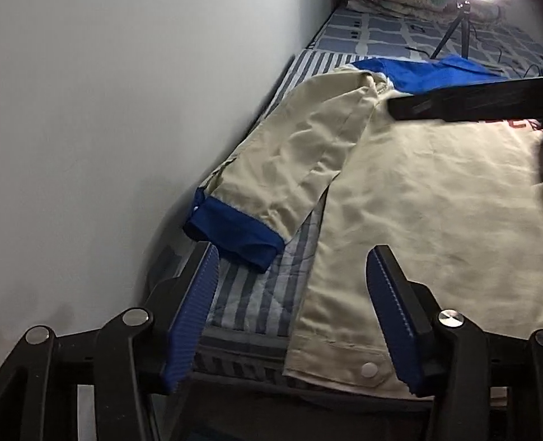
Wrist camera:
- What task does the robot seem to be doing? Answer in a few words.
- Handling or folding a garment
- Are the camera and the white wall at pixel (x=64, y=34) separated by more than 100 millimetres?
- Yep.
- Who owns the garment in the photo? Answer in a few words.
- Can't tell from the photo
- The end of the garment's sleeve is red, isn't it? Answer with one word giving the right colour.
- Blue
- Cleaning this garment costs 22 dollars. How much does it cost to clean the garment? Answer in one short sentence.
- Cleaning it costs 22 dollars.
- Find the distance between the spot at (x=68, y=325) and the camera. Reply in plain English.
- The depth is 258 millimetres.
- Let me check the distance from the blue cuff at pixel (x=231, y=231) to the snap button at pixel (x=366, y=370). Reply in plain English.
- 204 millimetres
